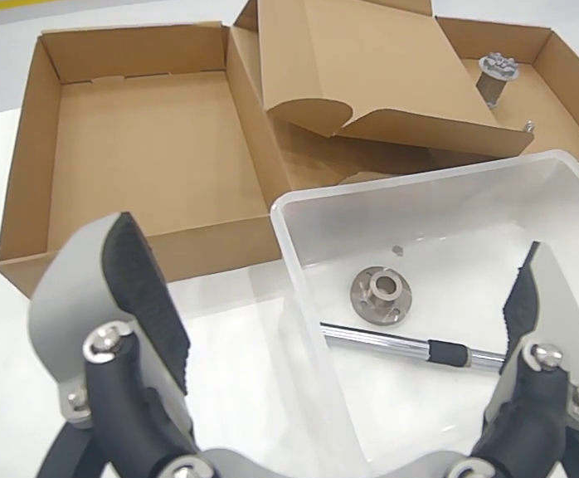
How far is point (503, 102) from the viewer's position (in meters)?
0.558

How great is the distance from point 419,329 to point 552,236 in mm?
176

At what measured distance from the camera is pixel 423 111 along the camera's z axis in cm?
41.1

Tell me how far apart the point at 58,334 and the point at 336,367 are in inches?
10.99

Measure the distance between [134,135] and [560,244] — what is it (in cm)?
48.0

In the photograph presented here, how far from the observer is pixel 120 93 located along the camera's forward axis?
19.94 inches

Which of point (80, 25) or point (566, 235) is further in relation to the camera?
point (80, 25)

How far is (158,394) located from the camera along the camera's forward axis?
8.8 cm

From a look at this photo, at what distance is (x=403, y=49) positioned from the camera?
18.81 inches

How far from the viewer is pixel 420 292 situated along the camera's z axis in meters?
0.380

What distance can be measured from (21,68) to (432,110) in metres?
1.597

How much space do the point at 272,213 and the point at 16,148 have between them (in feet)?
0.811

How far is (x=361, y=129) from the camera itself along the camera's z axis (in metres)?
0.341

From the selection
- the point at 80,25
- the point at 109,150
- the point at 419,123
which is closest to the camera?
the point at 419,123

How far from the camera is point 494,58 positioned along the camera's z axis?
1.696 feet

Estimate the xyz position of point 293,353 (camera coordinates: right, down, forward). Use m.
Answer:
(0.004, 0.097, 0.338)

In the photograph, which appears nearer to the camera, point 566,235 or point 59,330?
point 59,330

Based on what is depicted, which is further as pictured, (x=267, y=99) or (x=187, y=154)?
(x=187, y=154)

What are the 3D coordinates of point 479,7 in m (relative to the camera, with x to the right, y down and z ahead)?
(1.053, -1.294, 2.077)

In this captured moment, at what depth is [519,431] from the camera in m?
0.071

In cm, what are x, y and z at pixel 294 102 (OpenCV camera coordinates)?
(0.4, -11.0, 31.7)

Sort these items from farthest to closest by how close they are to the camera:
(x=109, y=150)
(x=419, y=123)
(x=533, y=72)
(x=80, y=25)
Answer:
(x=80, y=25)
(x=533, y=72)
(x=109, y=150)
(x=419, y=123)

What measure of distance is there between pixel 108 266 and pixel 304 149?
30.9 centimetres
